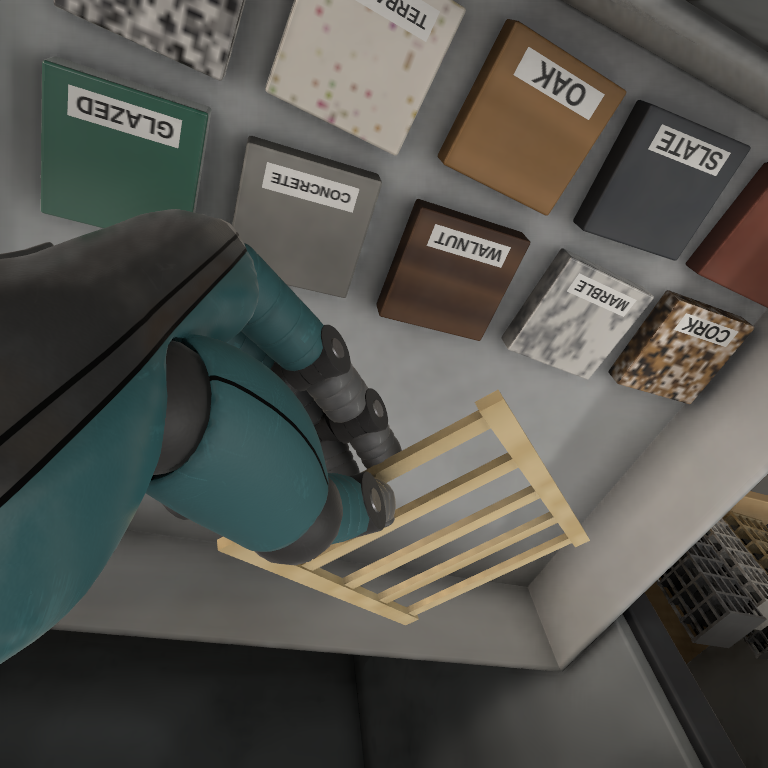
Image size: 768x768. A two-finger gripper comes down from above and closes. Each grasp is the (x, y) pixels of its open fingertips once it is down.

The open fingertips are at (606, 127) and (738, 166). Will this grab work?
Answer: Yes

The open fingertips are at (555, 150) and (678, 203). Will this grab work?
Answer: No

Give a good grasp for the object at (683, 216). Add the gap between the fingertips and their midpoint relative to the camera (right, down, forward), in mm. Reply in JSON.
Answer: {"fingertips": [[631, 256], [729, 118]], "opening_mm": 86, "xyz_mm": [172, -113, 331]}

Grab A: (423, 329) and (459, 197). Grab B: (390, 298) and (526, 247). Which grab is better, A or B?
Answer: A

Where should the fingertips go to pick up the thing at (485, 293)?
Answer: [[378, 250], [512, 288]]

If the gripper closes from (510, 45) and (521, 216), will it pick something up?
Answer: No

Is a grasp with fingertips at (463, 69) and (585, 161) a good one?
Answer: Yes

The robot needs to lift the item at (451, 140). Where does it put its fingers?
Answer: [[453, 82], [589, 159]]

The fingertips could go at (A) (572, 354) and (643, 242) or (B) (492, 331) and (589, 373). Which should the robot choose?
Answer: B

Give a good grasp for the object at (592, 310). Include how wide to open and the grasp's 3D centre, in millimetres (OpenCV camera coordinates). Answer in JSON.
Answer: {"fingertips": [[546, 369], [613, 254]], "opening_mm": 89, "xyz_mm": [128, -45, 373]}

